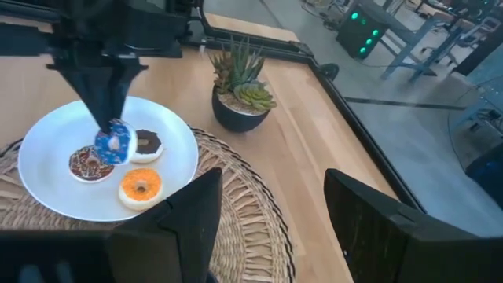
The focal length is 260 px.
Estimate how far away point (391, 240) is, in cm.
6.5
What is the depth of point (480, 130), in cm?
302.8
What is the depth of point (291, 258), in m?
0.326
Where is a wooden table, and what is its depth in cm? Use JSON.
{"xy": [315, 149], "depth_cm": 49.2}
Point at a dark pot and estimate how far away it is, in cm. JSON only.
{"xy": [239, 119], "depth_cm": 40.9}
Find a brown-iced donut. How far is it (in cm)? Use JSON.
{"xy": [87, 163], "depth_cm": 29.3}
